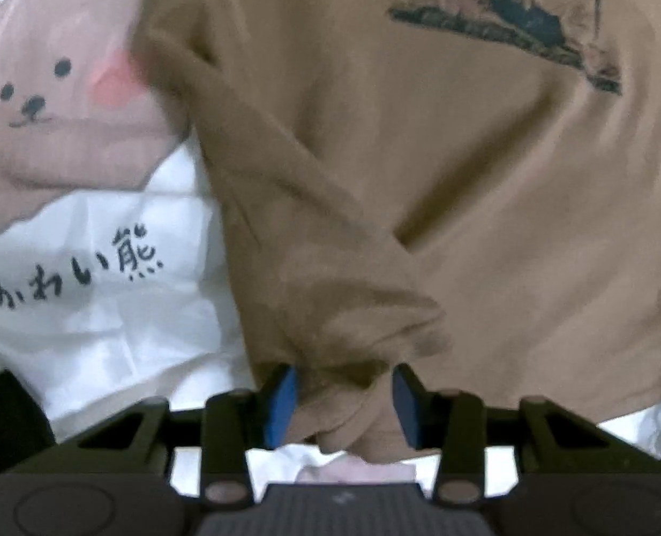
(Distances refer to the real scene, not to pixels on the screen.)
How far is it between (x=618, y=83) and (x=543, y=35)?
8.8 centimetres

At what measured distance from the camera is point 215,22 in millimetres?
163

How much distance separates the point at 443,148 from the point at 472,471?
17.1 centimetres

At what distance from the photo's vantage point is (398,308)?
0.568 ft

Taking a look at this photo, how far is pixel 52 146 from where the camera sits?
6.13 inches

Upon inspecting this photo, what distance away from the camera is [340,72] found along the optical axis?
0.596 ft

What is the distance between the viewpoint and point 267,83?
18.2cm

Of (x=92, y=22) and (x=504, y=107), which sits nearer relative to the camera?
(x=92, y=22)

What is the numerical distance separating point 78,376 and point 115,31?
178 millimetres

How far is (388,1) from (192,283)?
19.0 centimetres

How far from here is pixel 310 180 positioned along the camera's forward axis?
17.0 centimetres

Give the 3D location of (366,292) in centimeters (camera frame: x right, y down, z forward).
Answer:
(1.6, 1.1, 17.2)

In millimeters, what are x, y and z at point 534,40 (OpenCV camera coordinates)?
(137, -156, 210)

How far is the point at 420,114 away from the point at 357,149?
42mm

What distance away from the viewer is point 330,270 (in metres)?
0.174

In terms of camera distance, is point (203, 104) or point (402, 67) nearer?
point (203, 104)

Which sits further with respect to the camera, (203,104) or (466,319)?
(466,319)

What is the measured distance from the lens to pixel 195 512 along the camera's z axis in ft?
0.173

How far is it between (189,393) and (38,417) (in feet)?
0.269

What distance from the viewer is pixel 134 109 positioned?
170 millimetres

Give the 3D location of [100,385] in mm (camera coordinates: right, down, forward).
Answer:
(-113, 56, 163)
